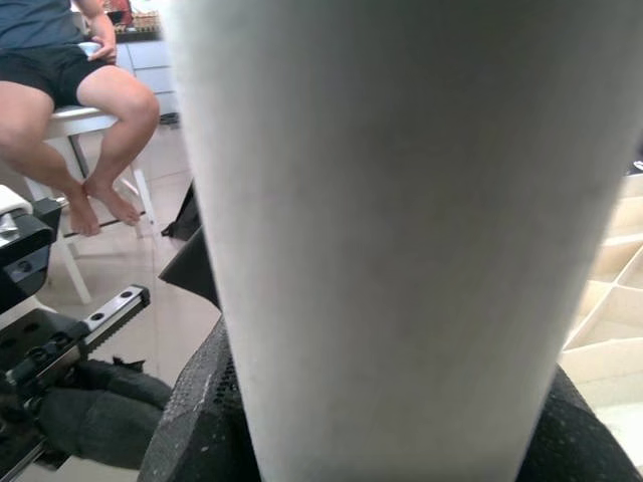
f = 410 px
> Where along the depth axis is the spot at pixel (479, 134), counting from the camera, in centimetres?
4.3 centimetres
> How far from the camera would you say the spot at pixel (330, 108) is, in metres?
0.044 metres
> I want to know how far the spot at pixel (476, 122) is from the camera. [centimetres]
4.3 centimetres
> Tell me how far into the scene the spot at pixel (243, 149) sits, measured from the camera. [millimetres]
48 millimetres
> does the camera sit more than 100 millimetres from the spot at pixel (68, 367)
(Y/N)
Y
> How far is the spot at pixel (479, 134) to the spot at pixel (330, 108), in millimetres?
16 millimetres
